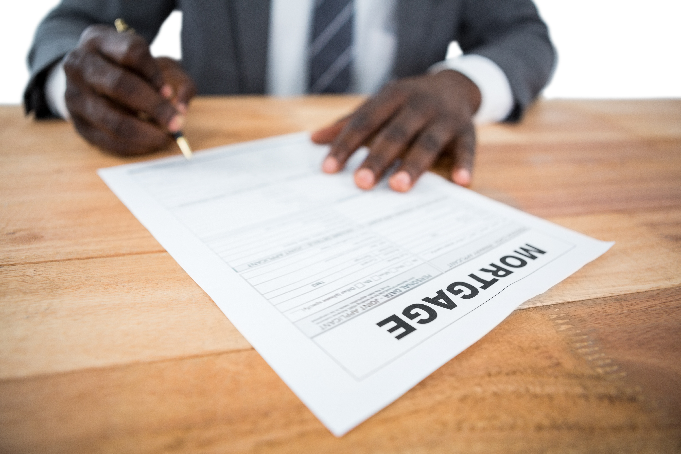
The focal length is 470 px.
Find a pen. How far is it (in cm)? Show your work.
Pixel: (176, 135)
Endpoints: (119, 18), (190, 158)
Span in pixels = √((190 − 119)² + (158 − 18)²) = 157 px
True span ≈ 14.3 cm
Distance = focal length × true span / span in pixels = 470 × 14.3 / 157 = 42.8 cm
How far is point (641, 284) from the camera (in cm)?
28.3
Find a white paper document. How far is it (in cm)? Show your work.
Pixel: (344, 264)
Endpoints: (103, 178), (573, 272)
Span in pixels = √((573 − 103)² + (272 − 178)²) = 479 px
True span ≈ 29.6 cm
Distance = focal length × true span / span in pixels = 470 × 29.6 / 479 = 29.0 cm
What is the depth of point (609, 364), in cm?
23.2
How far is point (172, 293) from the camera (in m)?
0.26
